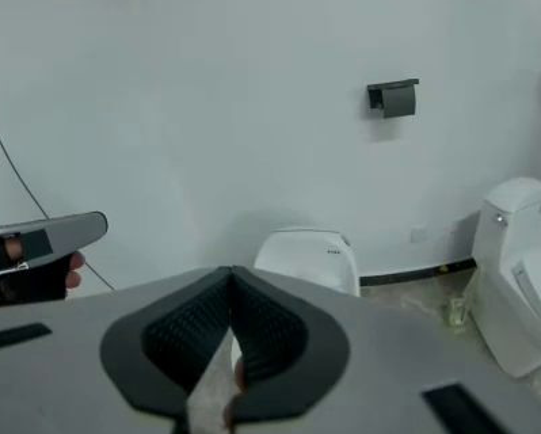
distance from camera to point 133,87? It's roughly 0.765 meters from the lens.
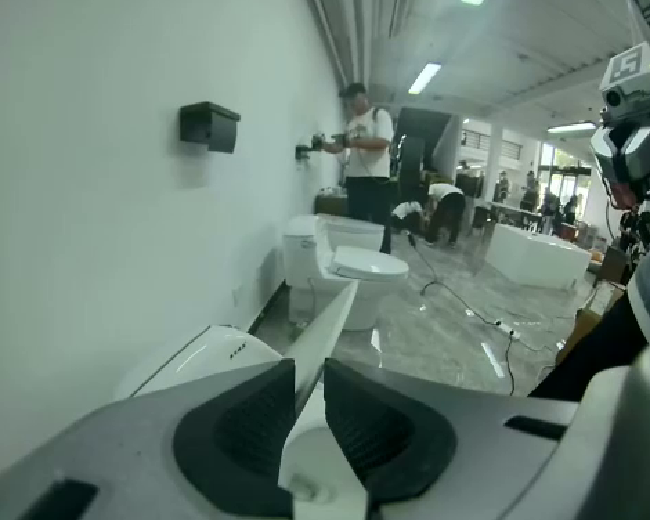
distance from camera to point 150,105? It's roughly 0.334 meters from the lens.
